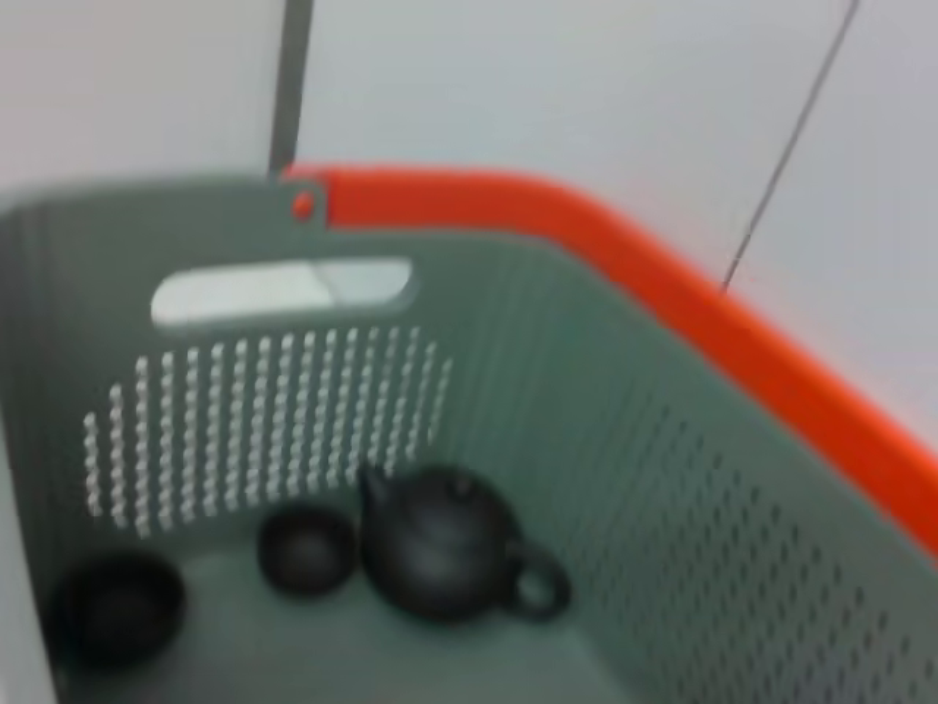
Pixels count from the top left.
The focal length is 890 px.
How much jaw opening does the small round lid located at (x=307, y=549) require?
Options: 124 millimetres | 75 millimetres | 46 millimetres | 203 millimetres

46 millimetres

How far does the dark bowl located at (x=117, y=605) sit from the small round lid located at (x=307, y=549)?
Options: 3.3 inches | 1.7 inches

3.3 inches

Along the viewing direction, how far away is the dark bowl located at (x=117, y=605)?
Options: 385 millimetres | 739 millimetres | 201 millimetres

385 millimetres

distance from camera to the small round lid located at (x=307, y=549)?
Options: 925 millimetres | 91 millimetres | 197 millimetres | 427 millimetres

427 millimetres

